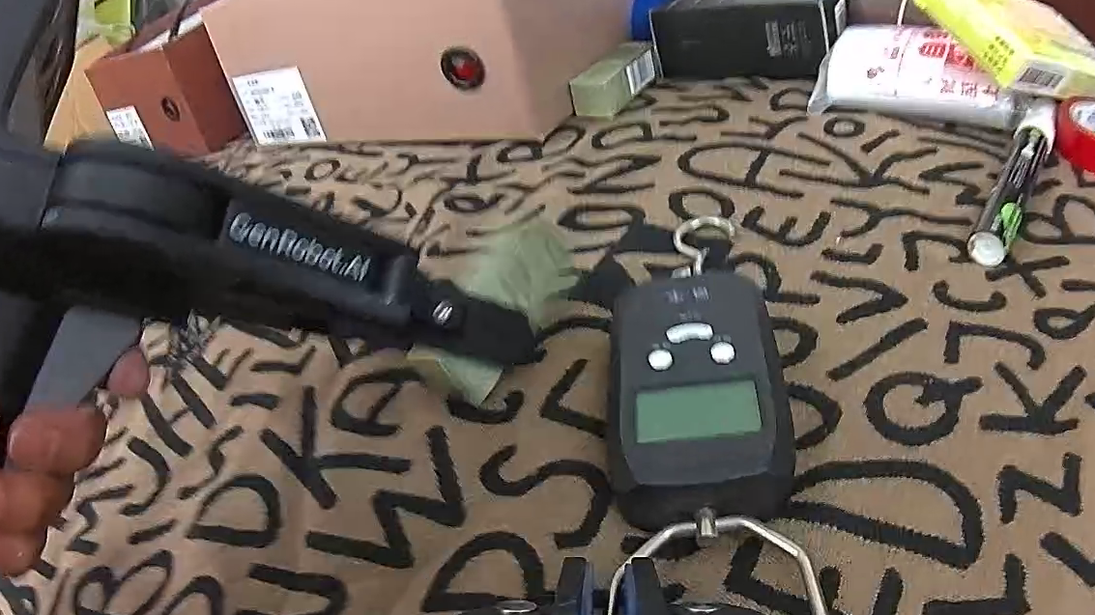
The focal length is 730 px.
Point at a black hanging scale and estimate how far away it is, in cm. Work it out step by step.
Position in the image: (699, 402)
Endpoints: (610, 379), (780, 364)
Span in the image = sqrt((780 - 610)**2 + (379 - 364)**2) = 171 px
True span ~ 4.6 cm
Depth = focal length * true span / span in the image = 730 * 4.6 / 171 = 19.6 cm
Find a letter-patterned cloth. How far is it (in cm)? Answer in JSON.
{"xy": [1026, 453], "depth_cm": 17.7}
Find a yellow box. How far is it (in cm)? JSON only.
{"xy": [1016, 31], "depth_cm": 24.9}
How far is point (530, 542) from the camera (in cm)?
19.0
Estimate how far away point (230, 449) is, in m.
0.239
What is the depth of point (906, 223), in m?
0.256
